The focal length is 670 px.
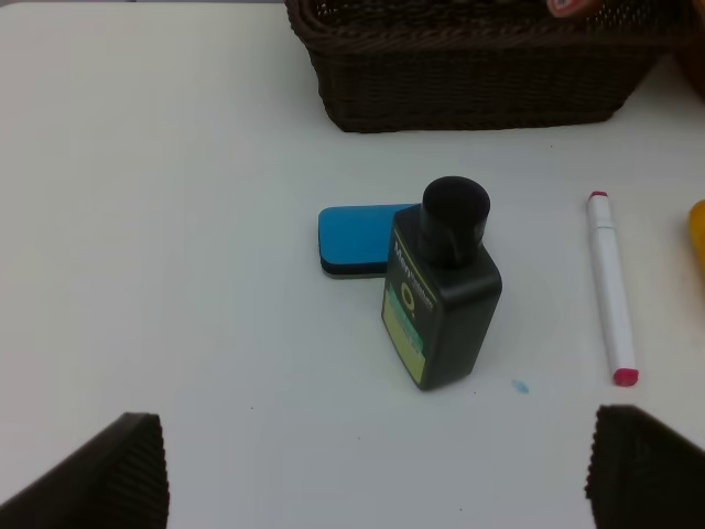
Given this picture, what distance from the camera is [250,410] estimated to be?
1.273 feet

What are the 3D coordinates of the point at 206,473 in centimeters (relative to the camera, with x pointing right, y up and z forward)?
(-8.3, -11.1, 36.6)

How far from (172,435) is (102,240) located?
15.1 cm

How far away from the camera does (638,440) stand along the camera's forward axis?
0.103 m

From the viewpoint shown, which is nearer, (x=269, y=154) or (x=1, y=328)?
(x=1, y=328)

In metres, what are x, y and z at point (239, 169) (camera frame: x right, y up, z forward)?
(-0.088, 0.074, 0.496)

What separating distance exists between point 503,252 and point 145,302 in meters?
0.242

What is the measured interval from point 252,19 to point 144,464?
0.554 metres

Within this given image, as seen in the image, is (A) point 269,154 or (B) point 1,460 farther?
(A) point 269,154

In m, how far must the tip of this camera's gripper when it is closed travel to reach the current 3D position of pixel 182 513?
0.267

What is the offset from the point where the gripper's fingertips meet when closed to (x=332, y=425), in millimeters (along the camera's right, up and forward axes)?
(-19, -60, 262)

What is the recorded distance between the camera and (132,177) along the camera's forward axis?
0.485m

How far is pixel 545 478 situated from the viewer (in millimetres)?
375

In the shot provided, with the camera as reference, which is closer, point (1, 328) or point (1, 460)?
point (1, 460)

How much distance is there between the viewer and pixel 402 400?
39.8 cm

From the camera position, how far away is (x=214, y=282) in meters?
0.438

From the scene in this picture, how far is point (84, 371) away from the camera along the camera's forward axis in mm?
396

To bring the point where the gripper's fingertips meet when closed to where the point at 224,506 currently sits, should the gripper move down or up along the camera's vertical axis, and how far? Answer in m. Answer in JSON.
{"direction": "down", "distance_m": 0.095}

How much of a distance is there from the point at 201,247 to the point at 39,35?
27.0cm

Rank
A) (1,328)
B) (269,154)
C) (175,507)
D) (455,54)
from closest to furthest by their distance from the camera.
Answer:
(175,507) < (1,328) < (455,54) < (269,154)

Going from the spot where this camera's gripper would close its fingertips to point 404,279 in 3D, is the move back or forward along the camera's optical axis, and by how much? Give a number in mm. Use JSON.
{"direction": "forward", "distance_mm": 233}

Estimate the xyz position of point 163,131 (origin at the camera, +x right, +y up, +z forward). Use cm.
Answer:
(-14.9, 10.5, 51.3)

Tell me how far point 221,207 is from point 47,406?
171 millimetres

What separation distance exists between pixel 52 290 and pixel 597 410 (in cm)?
34.5

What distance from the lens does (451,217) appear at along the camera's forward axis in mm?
303

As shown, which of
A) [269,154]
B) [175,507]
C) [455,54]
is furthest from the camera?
[269,154]

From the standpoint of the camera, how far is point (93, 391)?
15.31 inches
